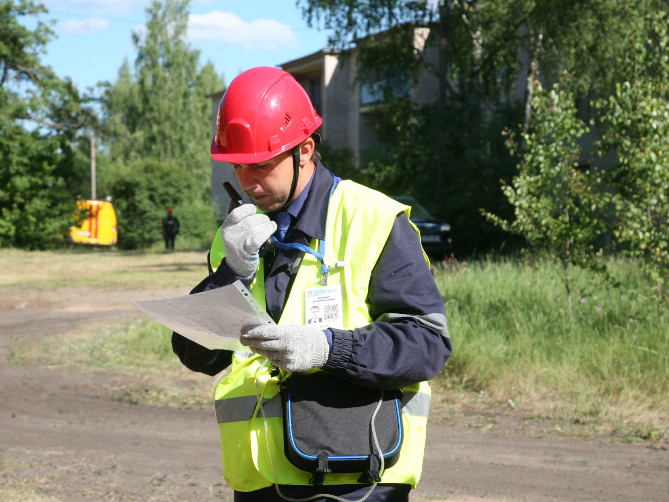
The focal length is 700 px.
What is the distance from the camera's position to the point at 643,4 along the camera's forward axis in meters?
19.9

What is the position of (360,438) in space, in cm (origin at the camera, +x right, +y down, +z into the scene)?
(7, 47, 177)

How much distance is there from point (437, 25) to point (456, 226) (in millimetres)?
7160

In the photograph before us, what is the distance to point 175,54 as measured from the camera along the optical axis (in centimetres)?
4983

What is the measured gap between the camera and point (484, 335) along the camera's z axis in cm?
716

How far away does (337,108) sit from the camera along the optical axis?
40.2 meters

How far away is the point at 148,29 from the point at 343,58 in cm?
2934

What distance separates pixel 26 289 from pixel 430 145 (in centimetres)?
1364

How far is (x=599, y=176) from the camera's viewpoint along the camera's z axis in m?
7.24

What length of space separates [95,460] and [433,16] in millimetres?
20238

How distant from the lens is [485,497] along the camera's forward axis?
4173 millimetres

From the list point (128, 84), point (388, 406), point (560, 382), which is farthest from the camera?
point (128, 84)

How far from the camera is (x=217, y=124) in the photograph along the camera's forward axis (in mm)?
2028

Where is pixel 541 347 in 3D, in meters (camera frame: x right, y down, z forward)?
(1.98, 0.93, 6.77)

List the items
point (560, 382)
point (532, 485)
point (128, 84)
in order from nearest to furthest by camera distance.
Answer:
point (532, 485)
point (560, 382)
point (128, 84)

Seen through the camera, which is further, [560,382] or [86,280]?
[86,280]

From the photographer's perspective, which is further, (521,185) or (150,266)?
(150,266)

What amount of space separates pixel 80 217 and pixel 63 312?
20.8m

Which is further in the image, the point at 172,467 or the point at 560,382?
the point at 560,382

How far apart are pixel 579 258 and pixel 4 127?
1028 inches

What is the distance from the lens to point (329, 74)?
3959cm

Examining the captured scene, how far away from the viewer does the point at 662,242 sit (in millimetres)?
6607

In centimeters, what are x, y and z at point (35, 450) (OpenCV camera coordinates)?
(-215, 143, 503)
